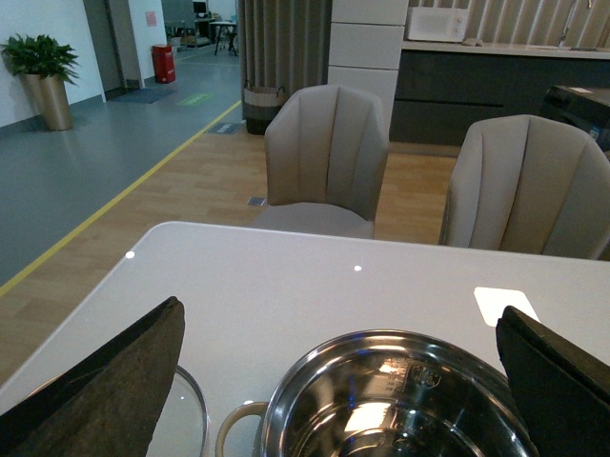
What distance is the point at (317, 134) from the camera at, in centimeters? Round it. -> 146 cm
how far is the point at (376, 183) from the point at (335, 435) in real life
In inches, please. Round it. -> 45 in
